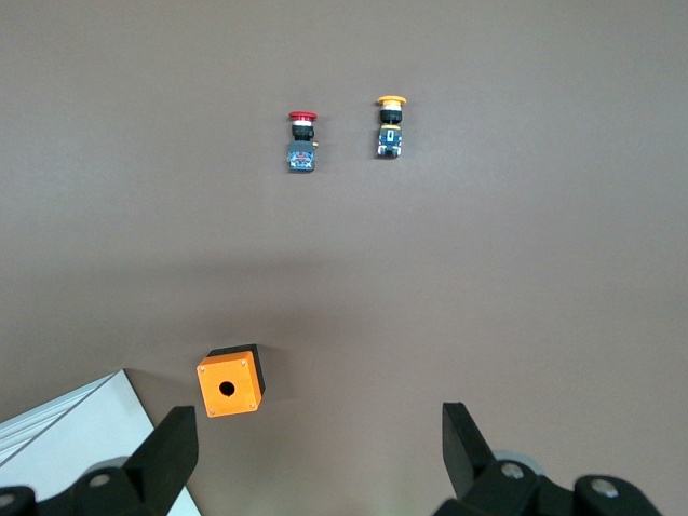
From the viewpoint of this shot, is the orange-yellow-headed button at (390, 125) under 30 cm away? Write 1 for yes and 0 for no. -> 0
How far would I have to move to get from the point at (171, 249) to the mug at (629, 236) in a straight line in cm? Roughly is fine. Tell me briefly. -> I can't find the mug in this picture.
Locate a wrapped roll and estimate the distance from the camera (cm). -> I'd need a view that shows the wrapped roll, and this one doesn't.
